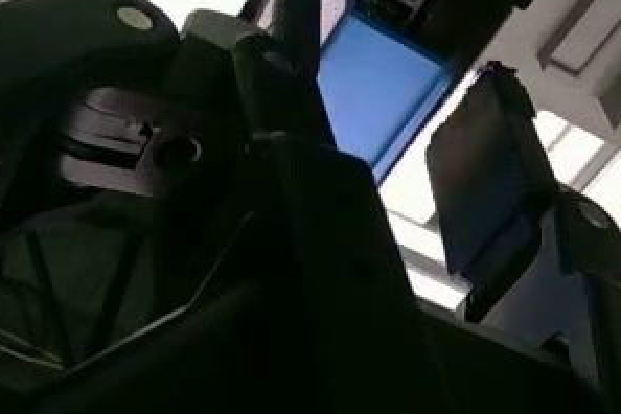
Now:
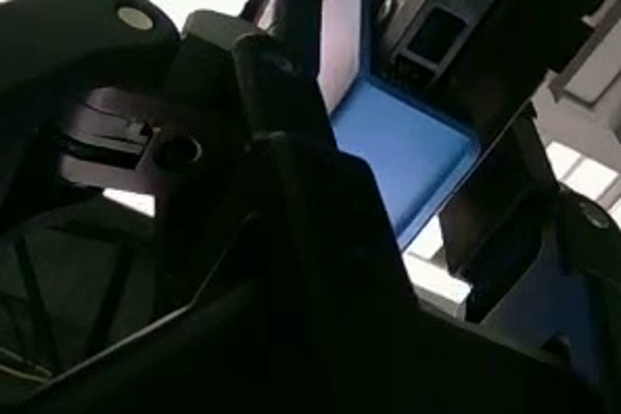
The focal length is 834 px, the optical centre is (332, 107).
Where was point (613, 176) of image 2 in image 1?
[599, 144]
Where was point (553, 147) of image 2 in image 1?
[541, 116]
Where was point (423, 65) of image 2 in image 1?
[401, 2]
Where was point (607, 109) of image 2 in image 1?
[591, 77]
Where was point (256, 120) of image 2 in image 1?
on the gripper
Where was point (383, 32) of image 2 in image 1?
out of view
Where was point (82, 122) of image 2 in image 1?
on the gripper
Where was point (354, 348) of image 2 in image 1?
on the gripper
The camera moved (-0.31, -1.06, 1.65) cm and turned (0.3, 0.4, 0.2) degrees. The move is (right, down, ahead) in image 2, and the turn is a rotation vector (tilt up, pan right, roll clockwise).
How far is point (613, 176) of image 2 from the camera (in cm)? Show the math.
Same point in image 1: (599, 144)
Lens distortion: small
Without the rotation = (599, 144) rotated by (-0.3, -0.4, -0.2) degrees = (593, 147)
Disparity in y = 147 − 176 = -29 px
Pixels from centre = 147 − 107 = 40 px
Depth = (focal length × move down − pixels from centre × move ahead) / disparity = (834 × (-1.06) − 40 × 1.65) / (-29) = (-884.04 − 66) / (-29) = -950.04 / (-29) = 32.8 cm
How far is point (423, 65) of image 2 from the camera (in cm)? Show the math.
Same point in image 1: (401, 2)
Lens distortion: small
Without the rotation = (401, 2) rotated by (-0.3, -0.4, -0.2) degrees = (395, 6)
Disparity in y = 6 − 65 = -59 px
Pixels from centre = 6 − 107 = -101 px
Depth = (focal length × move down − pixels from centre × move ahead) / disparity = (834 × (-1.06) − (-101) × 1.65) / (-59) = (-884.04 − (-166.65)) / (-59) = -717.39 / (-59) = 12.2 cm
